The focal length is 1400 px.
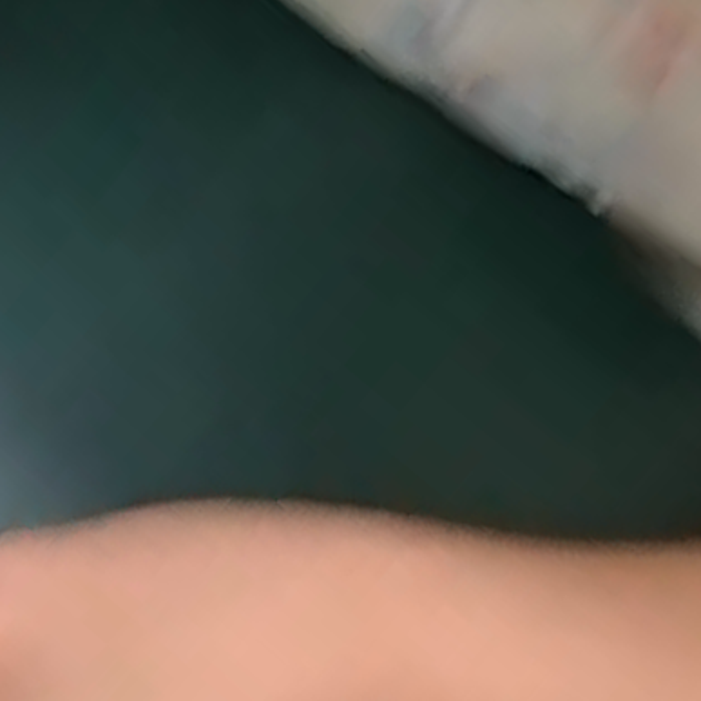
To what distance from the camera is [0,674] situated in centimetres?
20.3

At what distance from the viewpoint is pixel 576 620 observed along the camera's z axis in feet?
0.776

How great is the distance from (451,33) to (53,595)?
0.539ft

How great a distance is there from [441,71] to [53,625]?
0.172 meters

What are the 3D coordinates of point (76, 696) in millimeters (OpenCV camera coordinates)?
(-41, 52, 203)

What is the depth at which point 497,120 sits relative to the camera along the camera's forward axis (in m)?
0.328

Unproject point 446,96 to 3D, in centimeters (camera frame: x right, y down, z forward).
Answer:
(2.1, -5.7, 33.6)

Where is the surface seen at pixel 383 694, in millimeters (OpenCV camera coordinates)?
(5, 56, 226)

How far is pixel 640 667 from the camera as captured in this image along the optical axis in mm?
236

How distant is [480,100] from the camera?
0.328m

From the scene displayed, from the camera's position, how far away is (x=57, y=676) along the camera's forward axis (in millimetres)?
205

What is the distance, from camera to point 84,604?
0.703ft

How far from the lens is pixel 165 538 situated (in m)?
0.227

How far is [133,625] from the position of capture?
0.214 m
